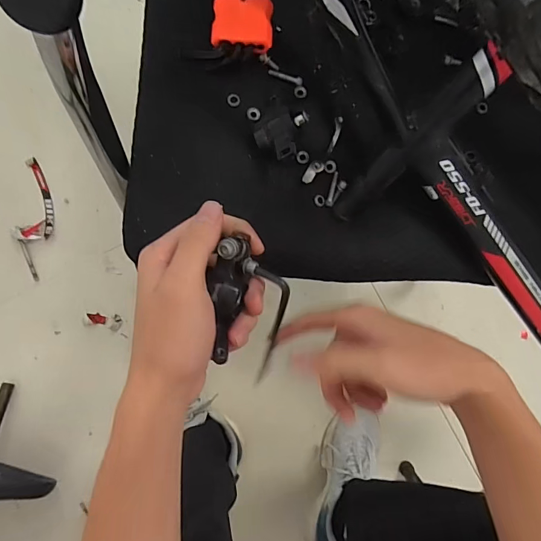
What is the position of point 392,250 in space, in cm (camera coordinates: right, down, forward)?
(11.8, -1.9, 37.4)

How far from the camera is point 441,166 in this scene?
12.90 inches

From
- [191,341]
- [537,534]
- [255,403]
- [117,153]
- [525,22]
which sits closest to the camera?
[525,22]

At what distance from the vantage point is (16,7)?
7.98 inches

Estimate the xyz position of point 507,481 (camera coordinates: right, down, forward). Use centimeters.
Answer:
(14.9, 13.3, 24.5)

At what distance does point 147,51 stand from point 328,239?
25.4 centimetres

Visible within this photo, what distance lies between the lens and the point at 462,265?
1.219 feet

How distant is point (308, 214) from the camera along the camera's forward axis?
372 millimetres

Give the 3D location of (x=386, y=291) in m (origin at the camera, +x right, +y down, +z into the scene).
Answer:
(0.245, 0.044, 0.823)

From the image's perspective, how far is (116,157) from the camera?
0.35 m

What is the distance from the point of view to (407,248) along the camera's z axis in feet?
1.22

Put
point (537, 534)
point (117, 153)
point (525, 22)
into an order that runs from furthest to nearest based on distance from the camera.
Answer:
point (117, 153)
point (537, 534)
point (525, 22)

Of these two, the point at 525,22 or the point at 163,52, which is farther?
the point at 163,52

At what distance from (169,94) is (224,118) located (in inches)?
2.13

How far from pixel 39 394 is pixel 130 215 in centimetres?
58.8

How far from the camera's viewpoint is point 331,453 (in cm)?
73.5

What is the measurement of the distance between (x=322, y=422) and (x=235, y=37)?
692mm

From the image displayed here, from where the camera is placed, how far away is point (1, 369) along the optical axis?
73.3 cm

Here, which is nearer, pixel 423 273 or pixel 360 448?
pixel 423 273

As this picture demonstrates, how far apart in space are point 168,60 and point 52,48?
152 mm

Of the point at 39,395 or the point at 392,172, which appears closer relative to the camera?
the point at 392,172

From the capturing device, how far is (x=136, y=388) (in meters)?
0.22

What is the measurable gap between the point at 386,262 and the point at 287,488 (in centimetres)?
58.9
